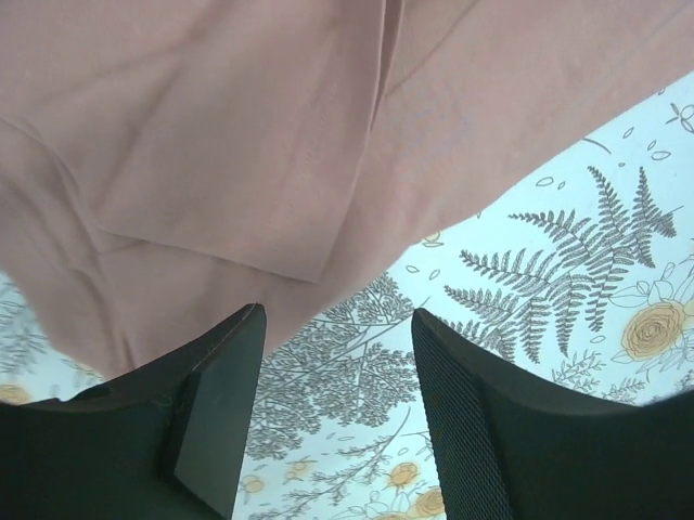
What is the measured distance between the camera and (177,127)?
165 mm

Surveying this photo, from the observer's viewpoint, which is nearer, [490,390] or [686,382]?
[490,390]

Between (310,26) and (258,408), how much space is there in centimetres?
18.4

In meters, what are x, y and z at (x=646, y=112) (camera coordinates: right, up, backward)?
(0.141, 0.070, -0.193)

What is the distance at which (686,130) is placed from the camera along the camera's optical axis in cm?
19.9

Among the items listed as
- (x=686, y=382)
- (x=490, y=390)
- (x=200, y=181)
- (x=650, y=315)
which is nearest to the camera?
(x=490, y=390)

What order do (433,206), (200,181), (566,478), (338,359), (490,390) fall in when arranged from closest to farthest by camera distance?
(566,478)
(490,390)
(200,181)
(433,206)
(338,359)

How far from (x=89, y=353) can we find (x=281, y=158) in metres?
0.130

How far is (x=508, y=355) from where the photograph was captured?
0.240 metres

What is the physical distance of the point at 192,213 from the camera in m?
0.180

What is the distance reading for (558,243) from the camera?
21.4 centimetres

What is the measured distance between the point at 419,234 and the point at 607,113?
0.329ft

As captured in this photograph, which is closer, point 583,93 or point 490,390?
point 490,390

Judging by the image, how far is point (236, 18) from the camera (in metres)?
0.153

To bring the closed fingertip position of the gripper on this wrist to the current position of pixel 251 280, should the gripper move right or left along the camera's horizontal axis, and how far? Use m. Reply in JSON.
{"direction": "left", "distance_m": 0.039}

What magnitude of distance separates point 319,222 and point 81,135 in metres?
0.099

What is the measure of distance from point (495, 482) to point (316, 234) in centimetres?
13.5

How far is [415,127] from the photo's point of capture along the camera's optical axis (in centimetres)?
17.9

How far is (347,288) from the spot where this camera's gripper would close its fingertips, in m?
0.058

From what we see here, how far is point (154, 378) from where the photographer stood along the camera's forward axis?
8.3 cm

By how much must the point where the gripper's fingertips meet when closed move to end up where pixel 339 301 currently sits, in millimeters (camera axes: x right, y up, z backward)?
(2, -1, -59)

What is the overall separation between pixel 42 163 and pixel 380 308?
15.7cm

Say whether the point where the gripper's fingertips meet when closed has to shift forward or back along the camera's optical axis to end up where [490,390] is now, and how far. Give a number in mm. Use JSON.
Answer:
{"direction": "back", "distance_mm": 73}

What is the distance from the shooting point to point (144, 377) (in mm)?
83

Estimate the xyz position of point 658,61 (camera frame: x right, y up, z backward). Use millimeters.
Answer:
(140, 89, -184)

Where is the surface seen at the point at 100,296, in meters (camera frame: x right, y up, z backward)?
(-0.106, -0.014, -0.189)
